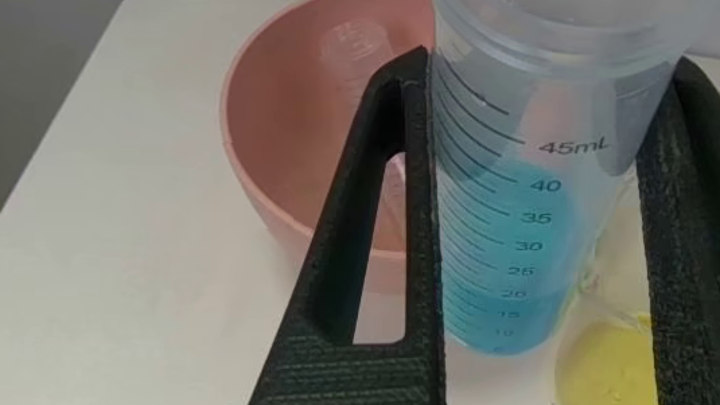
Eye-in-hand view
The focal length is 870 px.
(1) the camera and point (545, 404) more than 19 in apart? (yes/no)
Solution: No.
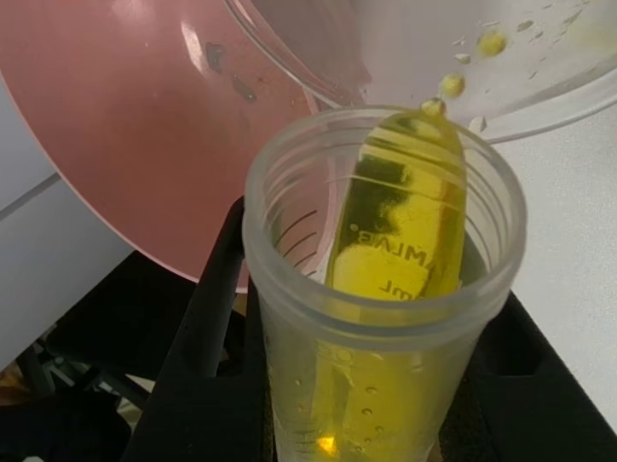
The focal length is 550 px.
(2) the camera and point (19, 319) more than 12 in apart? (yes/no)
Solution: Yes.
